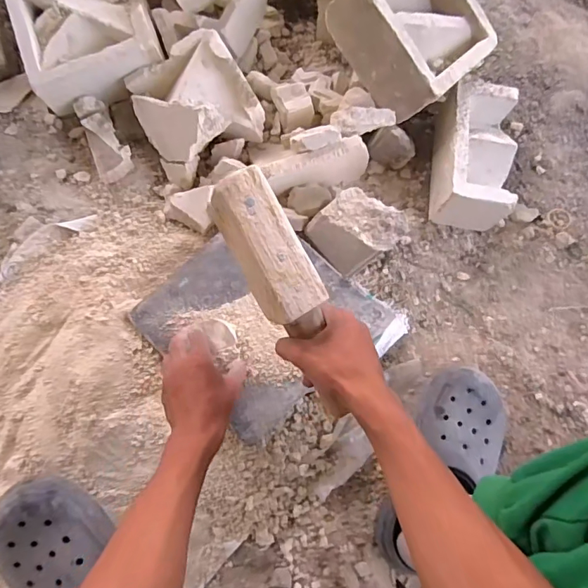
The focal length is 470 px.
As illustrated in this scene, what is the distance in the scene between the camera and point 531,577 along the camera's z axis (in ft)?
1.057

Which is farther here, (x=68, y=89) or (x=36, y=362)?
(x=68, y=89)

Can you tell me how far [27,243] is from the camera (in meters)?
0.686

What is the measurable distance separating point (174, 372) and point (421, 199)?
1.611 feet

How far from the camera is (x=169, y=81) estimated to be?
73.9 cm

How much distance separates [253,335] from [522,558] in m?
0.382

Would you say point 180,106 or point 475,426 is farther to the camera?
point 180,106

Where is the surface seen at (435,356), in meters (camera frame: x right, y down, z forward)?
(0.208, 0.092, 0.694)

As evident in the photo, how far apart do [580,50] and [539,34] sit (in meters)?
0.079

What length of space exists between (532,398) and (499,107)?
17.67 inches

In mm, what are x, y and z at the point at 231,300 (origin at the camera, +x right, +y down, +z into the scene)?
(-84, 9, 638)

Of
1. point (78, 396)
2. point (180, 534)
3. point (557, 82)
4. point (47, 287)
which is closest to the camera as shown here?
point (180, 534)

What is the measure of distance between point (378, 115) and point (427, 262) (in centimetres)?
23.7

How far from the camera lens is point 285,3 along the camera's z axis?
0.854m

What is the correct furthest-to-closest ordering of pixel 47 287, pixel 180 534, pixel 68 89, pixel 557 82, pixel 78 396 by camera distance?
pixel 557 82 → pixel 68 89 → pixel 47 287 → pixel 78 396 → pixel 180 534

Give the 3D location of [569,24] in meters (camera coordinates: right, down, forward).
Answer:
(0.519, -0.507, 0.887)

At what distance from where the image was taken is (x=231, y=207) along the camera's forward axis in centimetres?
41.6

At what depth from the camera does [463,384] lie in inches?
24.11

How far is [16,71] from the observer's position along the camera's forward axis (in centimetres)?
75.7

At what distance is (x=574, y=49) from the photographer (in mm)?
840

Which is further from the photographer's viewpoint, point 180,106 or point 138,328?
point 180,106

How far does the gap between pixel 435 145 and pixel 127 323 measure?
0.557m

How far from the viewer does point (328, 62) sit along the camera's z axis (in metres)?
0.841
